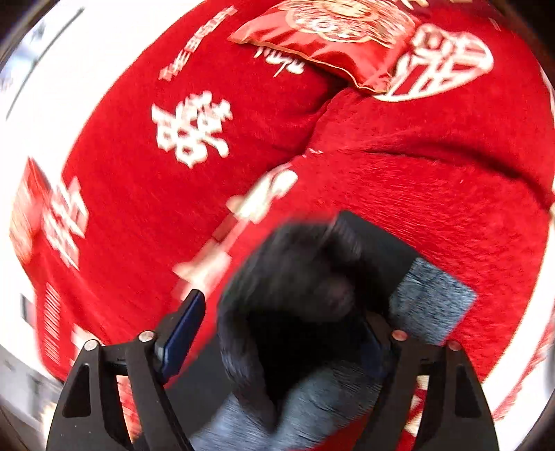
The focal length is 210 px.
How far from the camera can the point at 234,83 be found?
37.0 cm

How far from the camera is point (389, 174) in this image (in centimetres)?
20.7

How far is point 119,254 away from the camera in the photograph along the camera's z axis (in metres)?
0.402

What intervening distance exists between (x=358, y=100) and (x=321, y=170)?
185mm

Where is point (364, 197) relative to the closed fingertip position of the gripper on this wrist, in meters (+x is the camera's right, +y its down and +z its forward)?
(0.098, -0.079, 0.085)

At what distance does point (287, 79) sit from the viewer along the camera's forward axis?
1.224 ft

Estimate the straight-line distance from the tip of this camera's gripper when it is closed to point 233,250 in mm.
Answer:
289

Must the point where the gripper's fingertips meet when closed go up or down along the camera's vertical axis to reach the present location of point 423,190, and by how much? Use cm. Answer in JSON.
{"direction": "up", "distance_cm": 8.0}

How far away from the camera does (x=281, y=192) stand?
0.367 meters

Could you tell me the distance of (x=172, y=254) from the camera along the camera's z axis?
0.427 meters

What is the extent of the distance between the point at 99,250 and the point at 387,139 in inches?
24.58

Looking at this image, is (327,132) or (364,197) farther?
(327,132)

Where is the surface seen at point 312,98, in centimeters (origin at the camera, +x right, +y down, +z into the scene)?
(8.7, -30.5, 39.2)

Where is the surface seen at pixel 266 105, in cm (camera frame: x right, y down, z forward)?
(-1.4, -27.5, 38.8)

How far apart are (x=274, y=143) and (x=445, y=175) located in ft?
1.095

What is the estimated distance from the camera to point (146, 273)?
16.63 inches

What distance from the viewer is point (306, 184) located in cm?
32.1

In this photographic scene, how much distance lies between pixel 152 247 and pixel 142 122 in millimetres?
281

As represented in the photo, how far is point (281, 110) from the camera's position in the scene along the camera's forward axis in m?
0.394

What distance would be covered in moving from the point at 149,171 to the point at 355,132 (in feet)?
1.330

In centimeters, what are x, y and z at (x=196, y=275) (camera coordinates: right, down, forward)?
(-17.8, 9.1, 46.9)

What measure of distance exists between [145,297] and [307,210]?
429 millimetres

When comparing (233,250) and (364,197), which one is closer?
(364,197)

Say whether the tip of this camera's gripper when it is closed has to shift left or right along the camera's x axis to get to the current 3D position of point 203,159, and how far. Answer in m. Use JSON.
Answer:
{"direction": "left", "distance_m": 0.141}
